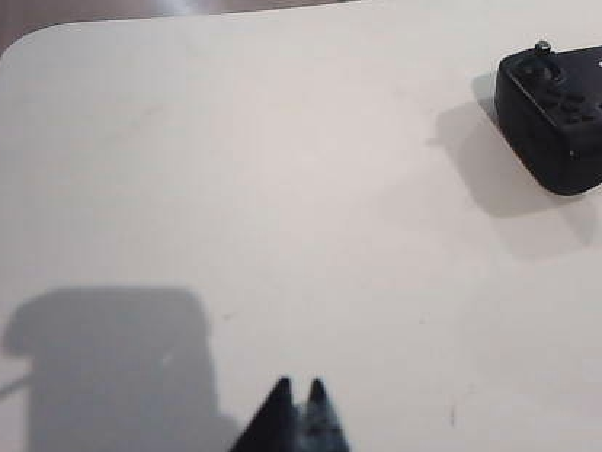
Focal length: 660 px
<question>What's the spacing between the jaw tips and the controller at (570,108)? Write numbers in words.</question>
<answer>thirteen inches</answer>
